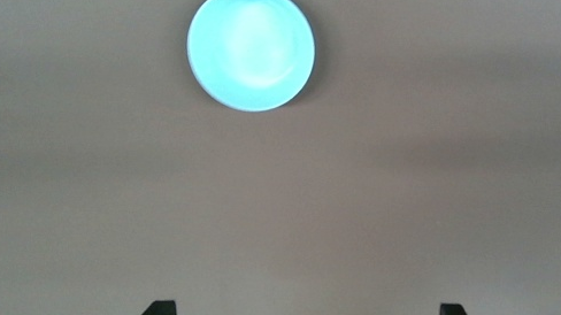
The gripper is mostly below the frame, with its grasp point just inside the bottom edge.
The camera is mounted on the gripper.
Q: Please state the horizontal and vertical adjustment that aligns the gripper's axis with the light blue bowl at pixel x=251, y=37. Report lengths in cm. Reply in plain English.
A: Needs 8.0 cm to the left and 14.2 cm up to point at the light blue bowl at pixel x=251, y=37.
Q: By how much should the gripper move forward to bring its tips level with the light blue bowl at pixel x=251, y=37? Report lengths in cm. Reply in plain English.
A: Something like 31.6 cm.
